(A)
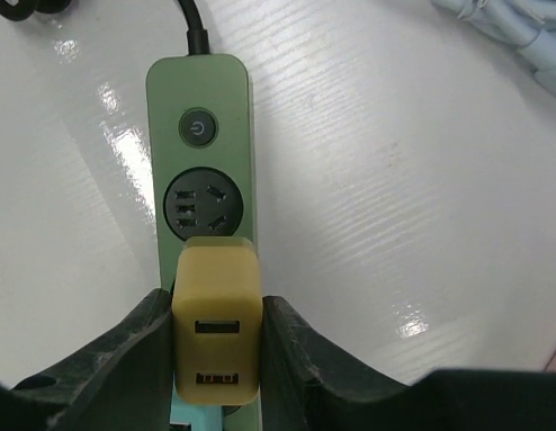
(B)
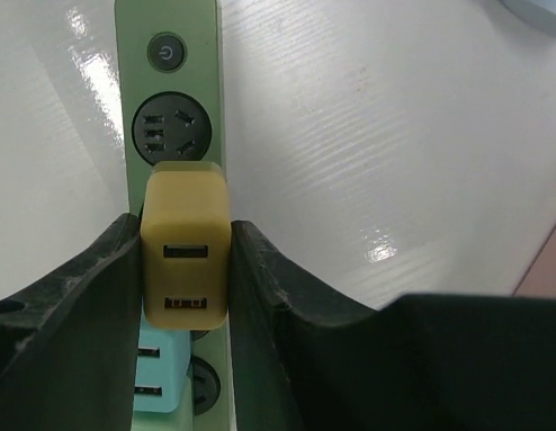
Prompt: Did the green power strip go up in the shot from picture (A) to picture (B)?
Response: yes

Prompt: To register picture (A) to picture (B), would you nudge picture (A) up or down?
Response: up

